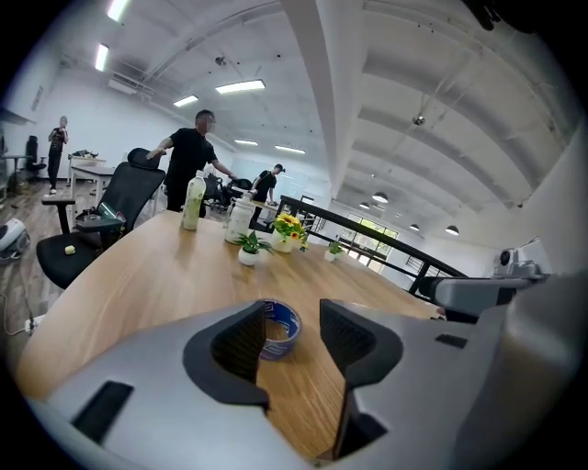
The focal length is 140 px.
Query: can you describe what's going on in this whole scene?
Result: this is a wide fisheye view of a bright, white-walled office or workspace with a wooden table up front holding bottles, small potted plants and flowers. a few people in dark clothes are standing in the background near desks and office chairs. there's a black railing behind the table and lights hanging from the high ceiling.
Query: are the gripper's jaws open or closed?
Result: the gripper is open, with a clear gap between its two black-padded jaws.
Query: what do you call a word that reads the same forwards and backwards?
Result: a palindrome
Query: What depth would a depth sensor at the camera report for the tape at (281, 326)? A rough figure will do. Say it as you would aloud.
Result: twenty-three centimetres
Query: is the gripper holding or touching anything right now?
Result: it doesn't look like it's gripping anything, though there's a roll of tape sitting between its jaws.
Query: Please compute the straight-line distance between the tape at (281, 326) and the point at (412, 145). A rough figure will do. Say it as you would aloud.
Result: four hundred forty-one centimetres
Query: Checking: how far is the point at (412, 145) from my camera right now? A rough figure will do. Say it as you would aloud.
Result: two hundred forty-eight centimetres
